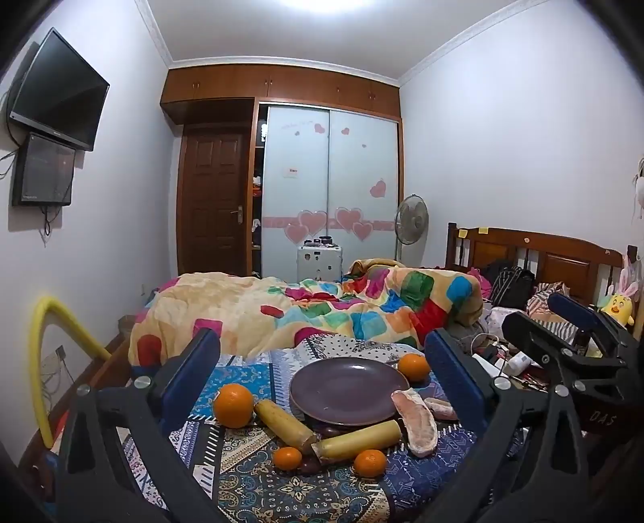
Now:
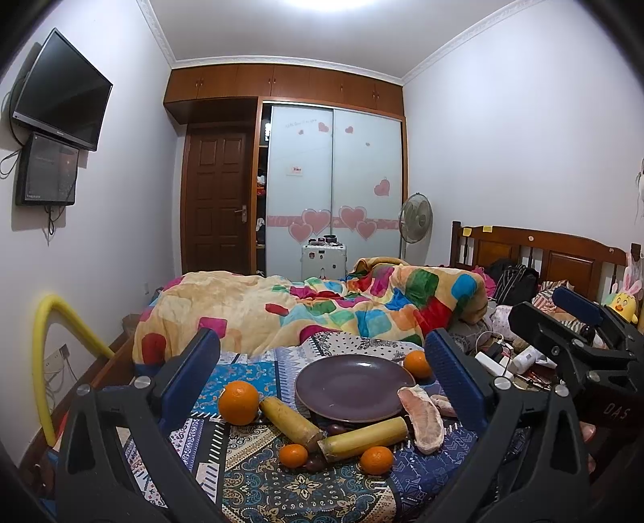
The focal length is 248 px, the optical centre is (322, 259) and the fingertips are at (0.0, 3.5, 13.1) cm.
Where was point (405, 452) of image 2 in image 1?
[398, 455]
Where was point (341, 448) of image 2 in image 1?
[335, 451]
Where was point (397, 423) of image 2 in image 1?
[391, 426]
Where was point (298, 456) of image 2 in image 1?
[292, 458]
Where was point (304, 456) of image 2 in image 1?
[298, 459]
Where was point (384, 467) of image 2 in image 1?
[378, 470]
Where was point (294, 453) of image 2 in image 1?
[288, 456]
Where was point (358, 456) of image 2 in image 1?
[351, 459]
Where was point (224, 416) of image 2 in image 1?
[219, 419]
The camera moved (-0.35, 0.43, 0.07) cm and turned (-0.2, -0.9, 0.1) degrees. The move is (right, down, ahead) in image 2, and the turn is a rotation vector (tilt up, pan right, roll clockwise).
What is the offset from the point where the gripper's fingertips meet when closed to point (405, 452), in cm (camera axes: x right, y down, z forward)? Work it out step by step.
Match in image 1: (398, 455)
Lens distortion: too large to triangulate
Depth by eye ≈ 22.2 cm
Right of the camera ≈ 10.1 cm
Down from the camera ≈ 23.6 cm
Offset = (right, down, depth) − fingertips = (10.1, 23.6, 22.2) − (0.0, 3.5, 13.1) = (10.1, 20.1, 9.1) cm
Would closing now pinch that exact spot? no
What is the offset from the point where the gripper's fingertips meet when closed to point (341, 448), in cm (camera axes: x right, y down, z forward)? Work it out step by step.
Match in image 1: (335, 451)
Lens distortion: too large to triangulate
Depth by eye ≈ 21.7 cm
Right of the camera ≈ 2.1 cm
Down from the camera ≈ 21.2 cm
Offset = (right, down, depth) − fingertips = (2.1, 21.2, 21.7) − (0.0, 3.5, 13.1) = (2.1, 17.7, 8.6) cm
Would closing now pinch that exact spot? no
